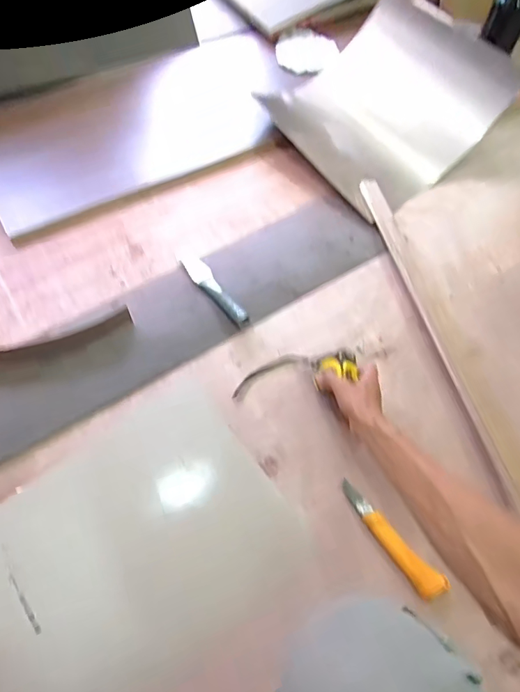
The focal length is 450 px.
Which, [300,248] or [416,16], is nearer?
[300,248]

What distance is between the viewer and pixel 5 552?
1.978 ft

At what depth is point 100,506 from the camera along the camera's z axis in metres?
0.640

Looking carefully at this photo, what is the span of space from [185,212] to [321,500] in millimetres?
614

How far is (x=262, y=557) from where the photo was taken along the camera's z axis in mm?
628

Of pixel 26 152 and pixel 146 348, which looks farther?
pixel 26 152

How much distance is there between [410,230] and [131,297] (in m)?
0.561

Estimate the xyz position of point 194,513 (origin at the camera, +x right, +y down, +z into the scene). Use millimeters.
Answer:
(-95, 243, 648)

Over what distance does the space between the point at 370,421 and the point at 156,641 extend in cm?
39.5

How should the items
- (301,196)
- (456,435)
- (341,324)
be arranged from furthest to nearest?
(301,196) → (341,324) → (456,435)

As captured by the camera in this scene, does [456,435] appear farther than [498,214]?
No

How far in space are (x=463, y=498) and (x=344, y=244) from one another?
22.70 inches

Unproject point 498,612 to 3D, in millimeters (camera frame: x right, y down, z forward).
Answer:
(201, 225, 377)

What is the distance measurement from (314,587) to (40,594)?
363 mm

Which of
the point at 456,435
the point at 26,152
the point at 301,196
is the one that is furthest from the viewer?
the point at 26,152

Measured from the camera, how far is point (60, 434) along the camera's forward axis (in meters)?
0.691

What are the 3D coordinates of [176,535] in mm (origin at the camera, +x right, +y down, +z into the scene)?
(-120, 269, 635)

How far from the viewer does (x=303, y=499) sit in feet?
2.146

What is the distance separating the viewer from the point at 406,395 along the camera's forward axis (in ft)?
2.435

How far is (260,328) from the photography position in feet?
2.612

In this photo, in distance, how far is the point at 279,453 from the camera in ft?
2.246

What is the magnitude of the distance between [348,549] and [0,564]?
47.0cm

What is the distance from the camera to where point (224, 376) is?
2.436 ft
